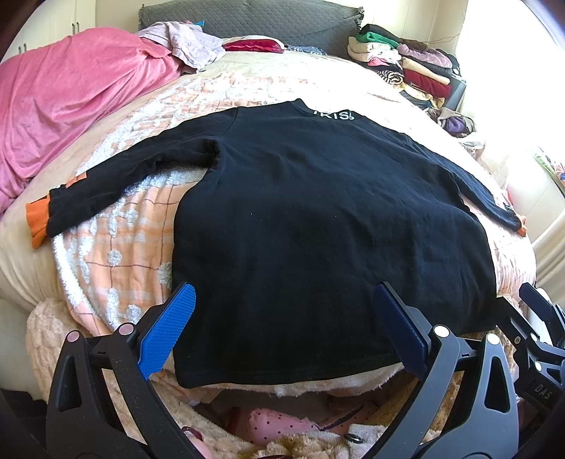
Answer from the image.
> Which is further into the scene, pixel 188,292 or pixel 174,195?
pixel 174,195
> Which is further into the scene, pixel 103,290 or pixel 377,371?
pixel 377,371
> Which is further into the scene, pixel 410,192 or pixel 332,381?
pixel 410,192
